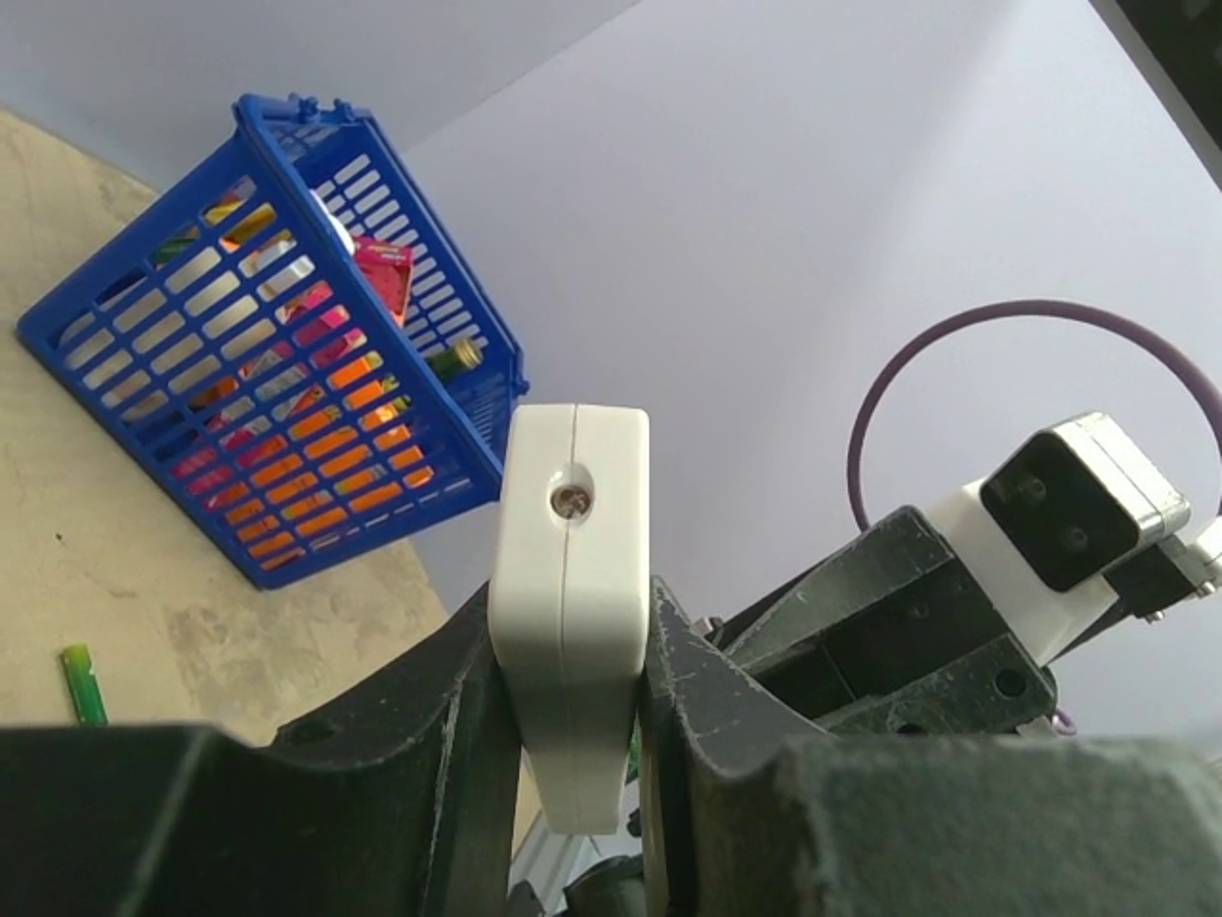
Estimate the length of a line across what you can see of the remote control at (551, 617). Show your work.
True size: about 1.9 cm
Edge pixels: (489, 614), (648, 623)
Size in the image = sqrt((648 - 489)^2 + (623 - 614)^2) = 159 px
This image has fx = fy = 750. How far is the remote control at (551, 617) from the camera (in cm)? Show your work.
Depth = focal length * true size / size in the image = 750 * 1.9 / 159 = 9.0 cm
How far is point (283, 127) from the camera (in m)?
0.469
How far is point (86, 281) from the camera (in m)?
0.427
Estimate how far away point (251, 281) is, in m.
0.426
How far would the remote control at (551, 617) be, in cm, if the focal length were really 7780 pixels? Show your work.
Depth = focal length * true size / size in the image = 7780 * 1.9 / 159 = 93.0 cm
